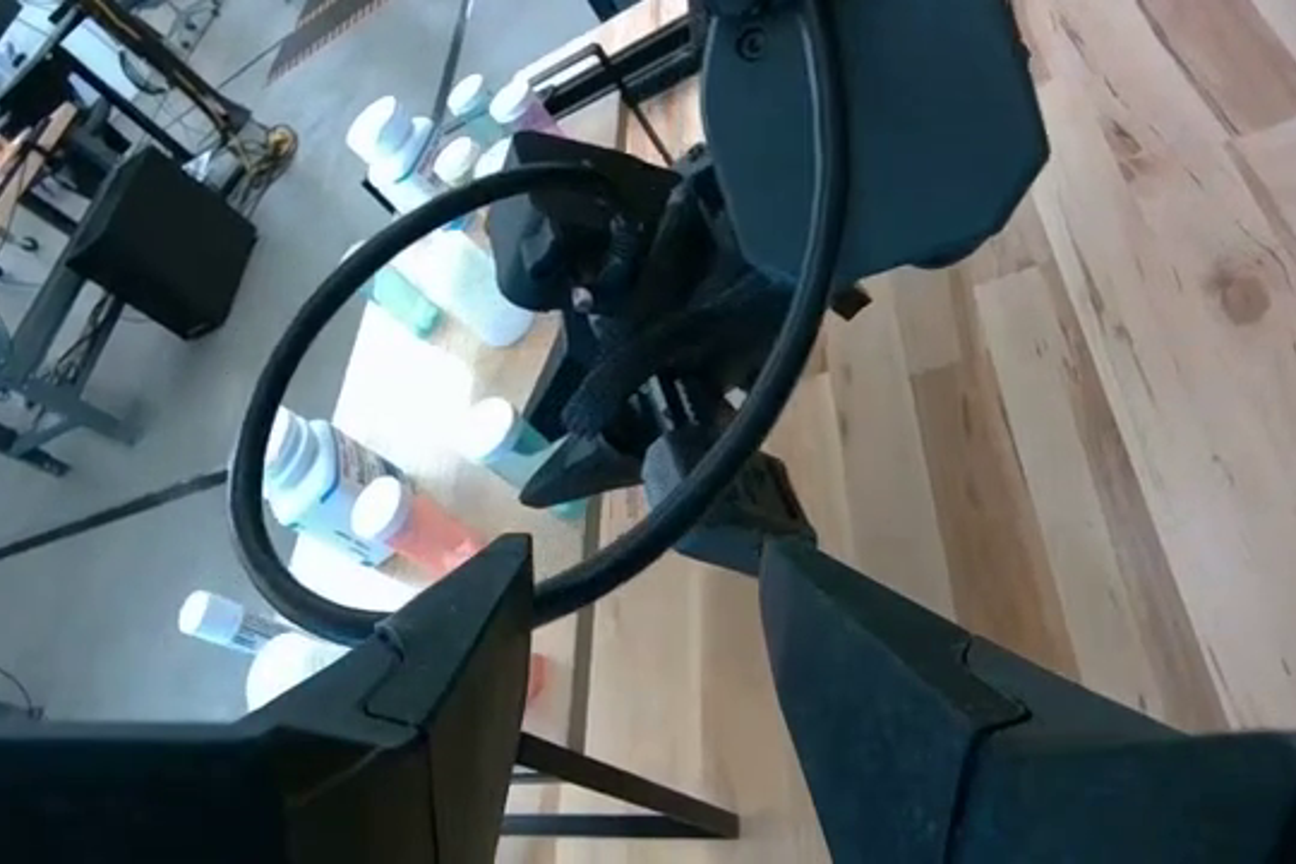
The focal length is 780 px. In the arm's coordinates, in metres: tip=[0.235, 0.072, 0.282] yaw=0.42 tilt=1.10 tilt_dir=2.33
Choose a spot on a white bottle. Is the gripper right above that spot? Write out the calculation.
White bottle: pixel (322, 466)
Going straight down, the gripper lands at: (1029, 860)
Error right in the image ≈ -0.208 m
Error up in the image ≈ 0.148 m
Image right, in the arm's axes = (cos(yaw), sin(yaw)) = (cos(0.42), sin(0.42)) = (0.913, 0.408)
Image up, in the arm's axes = (-sin(yaw), cos(yaw)) = (-0.408, 0.913)
Move = error right × image right + error up × image up = -0.208 × (0.913, 0.408) + 0.148 × (-0.408, 0.913) = (-0.250, 0.050) m
Goal = tip + move = (0.235, 0.072) + (-0.250, 0.050) = (-0.015, 0.122) m
Length of the move = √((-0.250)² + 0.050²) = 0.255 m
Lined up (within 0.02 m)? 0.255 ≥ 0.02, so no
